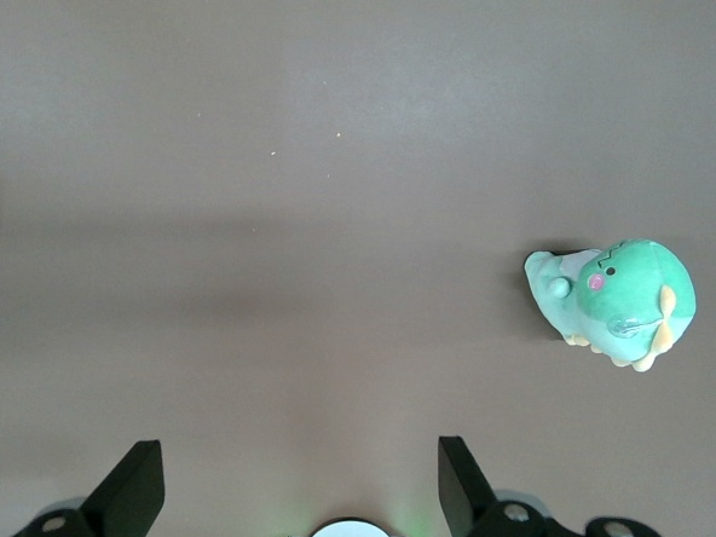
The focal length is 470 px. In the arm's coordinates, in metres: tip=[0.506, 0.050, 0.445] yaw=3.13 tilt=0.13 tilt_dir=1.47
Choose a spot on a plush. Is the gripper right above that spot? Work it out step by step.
Plush: at (621, 301)
Where the gripper would land: (323, 236)
Gap right in the image: about 0.289 m
Gap up in the image: about -0.039 m
Image right, in the arm's axes = (cos(yaw), sin(yaw)) = (cos(3.13), sin(3.13)) = (-1.000, 0.012)
Image up, in the arm's axes = (-sin(yaw), cos(yaw)) = (-0.012, -1.000)
Move = gap right * image right + gap up * image up = 0.289 * (-1.000, 0.012) + (-0.039) * (-0.012, -1.000) = (-0.289, 0.042) m
Goal = tip + move = (0.506, 0.050) + (-0.289, 0.042) = (0.217, 0.092) m
Length of the move = sqrt((-0.289)^2 + 0.042^2) = 0.292 m
Lined up (within 0.02 m)? 0.292 >= 0.02, so no
